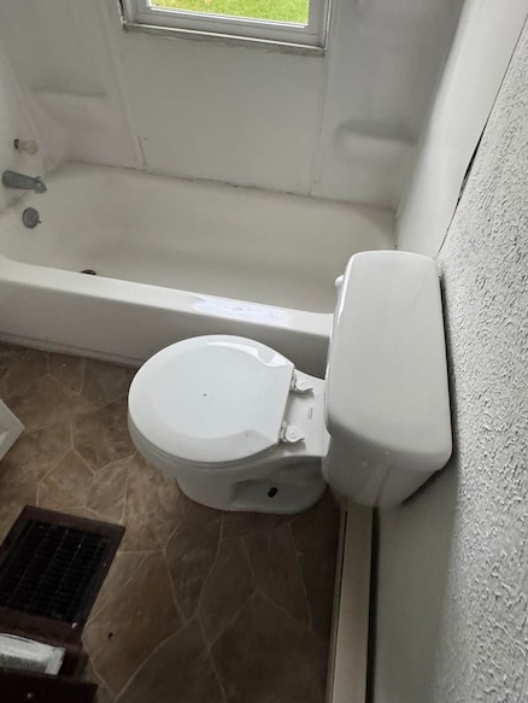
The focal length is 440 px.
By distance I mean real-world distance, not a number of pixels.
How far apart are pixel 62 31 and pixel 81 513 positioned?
1.52 metres

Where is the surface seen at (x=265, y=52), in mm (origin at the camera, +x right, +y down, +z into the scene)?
(7, -964, 1328)

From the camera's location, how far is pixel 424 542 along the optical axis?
0.70m

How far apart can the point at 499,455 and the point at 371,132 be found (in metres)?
1.32

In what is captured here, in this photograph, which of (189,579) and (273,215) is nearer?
(189,579)

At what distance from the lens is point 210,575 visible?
1.25 meters

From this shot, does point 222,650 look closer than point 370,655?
No

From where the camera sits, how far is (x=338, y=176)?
1609mm

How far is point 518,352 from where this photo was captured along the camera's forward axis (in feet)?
1.43

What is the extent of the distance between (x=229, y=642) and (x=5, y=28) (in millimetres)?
1973

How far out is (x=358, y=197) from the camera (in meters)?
1.66

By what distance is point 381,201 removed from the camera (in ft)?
5.43

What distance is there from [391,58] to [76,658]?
1782 mm

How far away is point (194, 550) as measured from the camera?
129 centimetres

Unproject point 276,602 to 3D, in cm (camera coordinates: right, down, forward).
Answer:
(4, 63, 122)

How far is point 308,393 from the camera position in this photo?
1118 mm

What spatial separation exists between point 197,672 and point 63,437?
2.50 ft

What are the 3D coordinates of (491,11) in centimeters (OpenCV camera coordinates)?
(45, -67, 77)

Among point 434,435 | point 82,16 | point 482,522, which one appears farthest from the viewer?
point 82,16

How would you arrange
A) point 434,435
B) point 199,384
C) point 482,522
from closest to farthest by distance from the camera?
point 482,522 < point 434,435 < point 199,384

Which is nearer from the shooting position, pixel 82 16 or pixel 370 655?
pixel 370 655

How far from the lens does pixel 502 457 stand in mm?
448

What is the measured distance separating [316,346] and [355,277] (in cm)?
52
